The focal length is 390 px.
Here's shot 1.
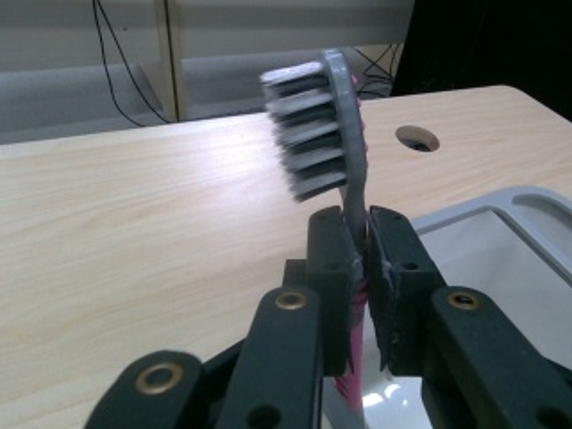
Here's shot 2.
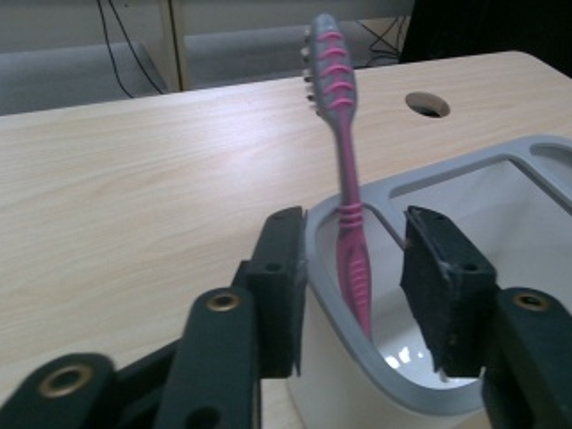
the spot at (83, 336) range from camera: 8.3 inches
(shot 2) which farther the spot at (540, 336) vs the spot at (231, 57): The spot at (231, 57)
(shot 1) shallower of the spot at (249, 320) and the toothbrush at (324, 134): The toothbrush at (324, 134)
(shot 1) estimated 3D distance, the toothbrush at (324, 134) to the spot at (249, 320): 6.8 inches
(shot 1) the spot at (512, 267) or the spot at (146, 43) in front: The spot at (512, 267)
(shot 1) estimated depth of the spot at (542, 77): 44.0 inches
